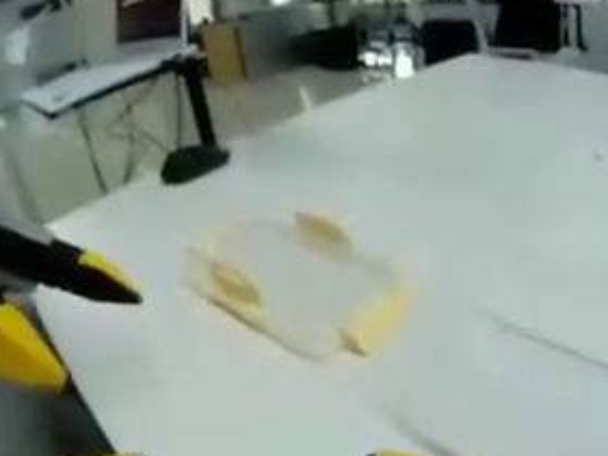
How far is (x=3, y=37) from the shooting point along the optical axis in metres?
4.142

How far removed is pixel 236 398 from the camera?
27.2 cm

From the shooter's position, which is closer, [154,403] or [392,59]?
[154,403]

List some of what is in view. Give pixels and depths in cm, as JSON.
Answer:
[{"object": "container", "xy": [299, 288], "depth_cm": 35.9}]

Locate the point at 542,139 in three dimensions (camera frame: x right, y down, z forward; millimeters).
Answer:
(336, -124, 573)

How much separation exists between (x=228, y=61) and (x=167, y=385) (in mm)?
5015

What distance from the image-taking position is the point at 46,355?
0.182 meters

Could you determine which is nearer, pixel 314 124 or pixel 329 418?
pixel 329 418

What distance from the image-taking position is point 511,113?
2.235ft

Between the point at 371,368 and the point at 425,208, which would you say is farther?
the point at 425,208

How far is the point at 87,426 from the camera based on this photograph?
0.894 ft

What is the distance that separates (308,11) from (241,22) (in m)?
0.884

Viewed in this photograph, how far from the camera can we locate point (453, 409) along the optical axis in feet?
0.796

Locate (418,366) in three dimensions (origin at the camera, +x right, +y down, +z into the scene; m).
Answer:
(0.074, 0.087, 0.277)

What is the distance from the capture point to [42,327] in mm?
364

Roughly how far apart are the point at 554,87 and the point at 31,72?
5.355 metres

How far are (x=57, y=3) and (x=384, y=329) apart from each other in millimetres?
5663

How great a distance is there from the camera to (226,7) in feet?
16.658
